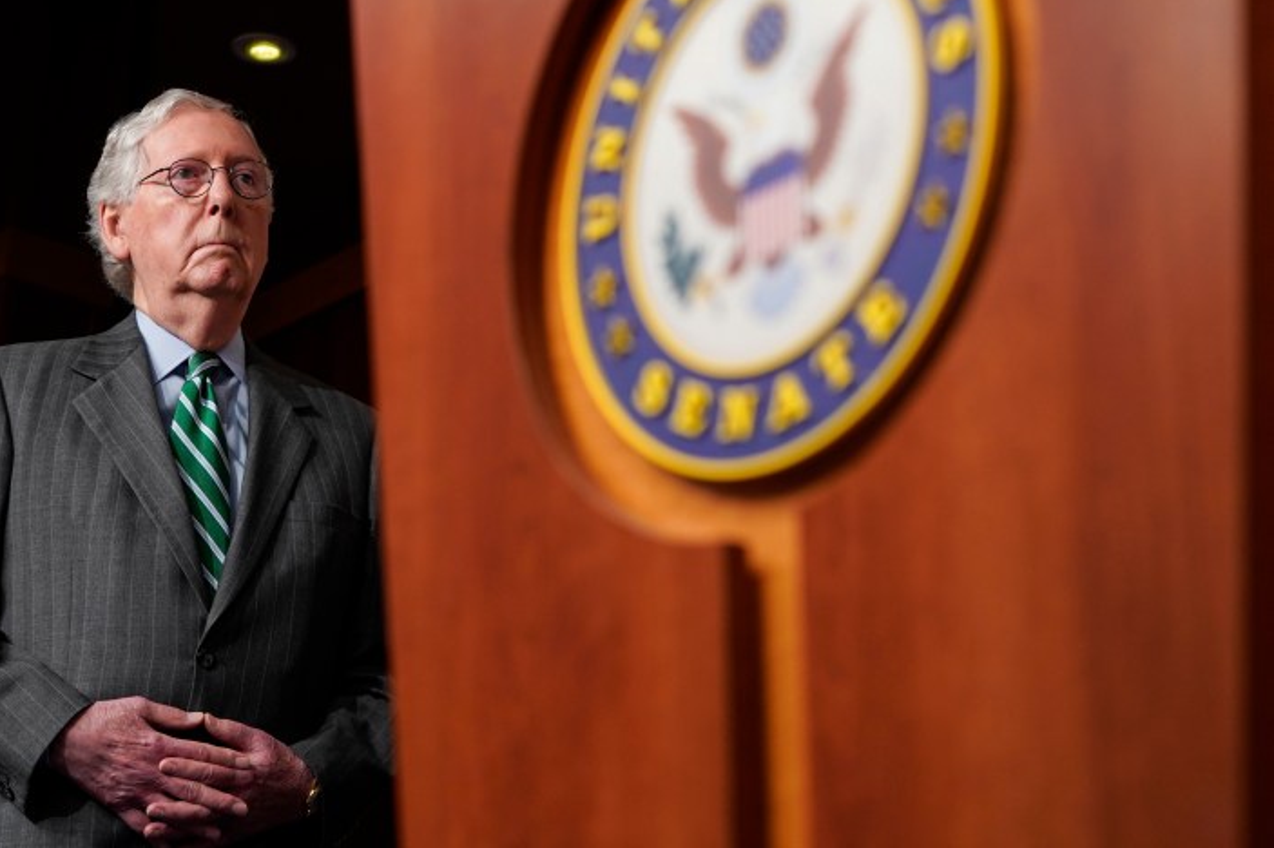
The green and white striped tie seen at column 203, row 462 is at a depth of 9 ft.
